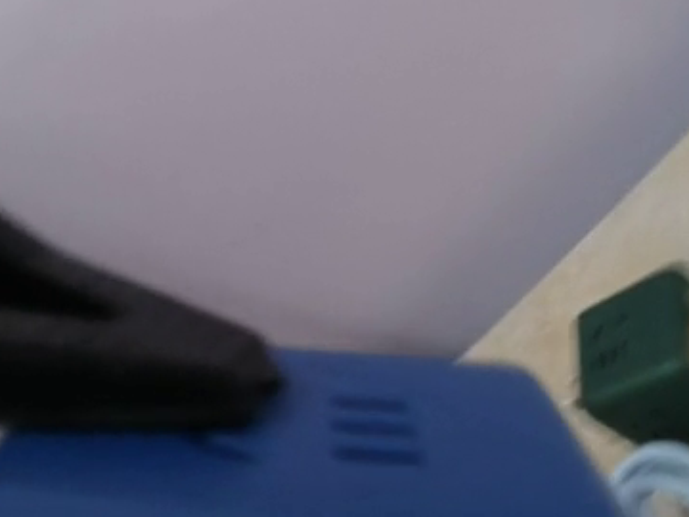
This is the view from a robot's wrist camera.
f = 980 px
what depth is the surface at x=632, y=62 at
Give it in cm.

The surface at x=632, y=62 sits about 54.6 cm away.

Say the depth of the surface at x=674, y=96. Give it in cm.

56.1 cm from the camera.

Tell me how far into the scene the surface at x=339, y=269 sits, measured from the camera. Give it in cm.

It's roughly 60.0 cm from the lens.

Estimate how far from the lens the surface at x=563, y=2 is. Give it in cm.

The depth is 52.2 cm.

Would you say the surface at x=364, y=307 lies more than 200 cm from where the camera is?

no

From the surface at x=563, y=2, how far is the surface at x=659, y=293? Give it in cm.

Estimated: 19.7 cm.

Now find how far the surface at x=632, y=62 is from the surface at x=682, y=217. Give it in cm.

About 10.6 cm apart.

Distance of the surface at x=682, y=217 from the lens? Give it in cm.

It's 49.1 cm away.

